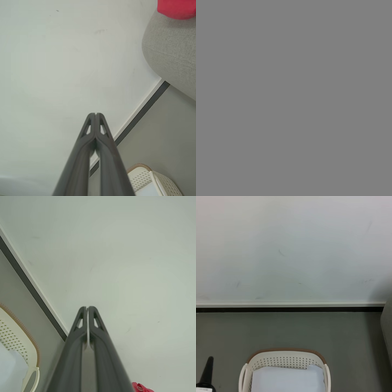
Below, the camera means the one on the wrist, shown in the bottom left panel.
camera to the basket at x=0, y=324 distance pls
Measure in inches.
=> 15.8
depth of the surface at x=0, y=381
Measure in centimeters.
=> 36.8
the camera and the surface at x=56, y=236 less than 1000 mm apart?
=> Yes
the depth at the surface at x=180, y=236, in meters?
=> 0.528
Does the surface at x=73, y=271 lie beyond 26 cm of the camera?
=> Yes
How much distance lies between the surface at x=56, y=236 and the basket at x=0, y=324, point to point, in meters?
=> 0.404
